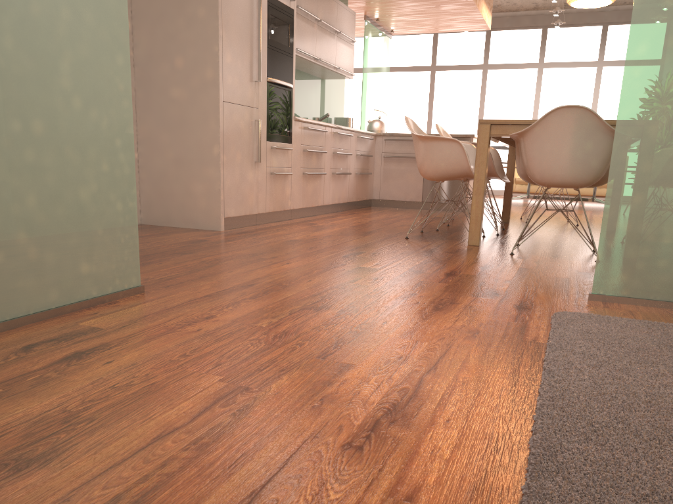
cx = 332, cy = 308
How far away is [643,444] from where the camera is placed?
106 cm

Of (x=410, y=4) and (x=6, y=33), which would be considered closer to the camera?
(x=6, y=33)

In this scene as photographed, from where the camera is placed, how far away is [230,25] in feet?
13.2

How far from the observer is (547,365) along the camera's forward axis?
150 cm

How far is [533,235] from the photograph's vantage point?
4.64 m

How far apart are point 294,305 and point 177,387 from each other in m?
0.84

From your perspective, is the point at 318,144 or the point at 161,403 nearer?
the point at 161,403

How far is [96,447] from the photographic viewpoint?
1.02m

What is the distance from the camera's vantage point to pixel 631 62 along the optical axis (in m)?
2.13

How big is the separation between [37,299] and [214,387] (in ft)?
2.66

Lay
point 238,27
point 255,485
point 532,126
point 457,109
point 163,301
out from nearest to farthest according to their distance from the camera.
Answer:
point 255,485 < point 163,301 < point 532,126 < point 238,27 < point 457,109

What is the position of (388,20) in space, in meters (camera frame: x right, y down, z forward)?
(0.85, -4.30, 8.66)

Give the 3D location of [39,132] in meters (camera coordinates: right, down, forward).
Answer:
(-0.86, -0.52, 1.70)

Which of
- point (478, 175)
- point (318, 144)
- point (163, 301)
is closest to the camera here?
point (163, 301)

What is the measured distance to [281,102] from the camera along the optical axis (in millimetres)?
4835

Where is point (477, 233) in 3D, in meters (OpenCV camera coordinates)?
(0.97, -0.50, 3.87)

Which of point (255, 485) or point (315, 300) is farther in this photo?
point (315, 300)

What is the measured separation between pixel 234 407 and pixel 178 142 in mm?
3429

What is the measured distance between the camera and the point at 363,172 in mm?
6795

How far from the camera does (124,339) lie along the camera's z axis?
1.63 metres

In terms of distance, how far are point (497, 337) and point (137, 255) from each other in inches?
52.0

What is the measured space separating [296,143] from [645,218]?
3.51 m

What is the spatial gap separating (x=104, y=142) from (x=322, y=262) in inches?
52.7
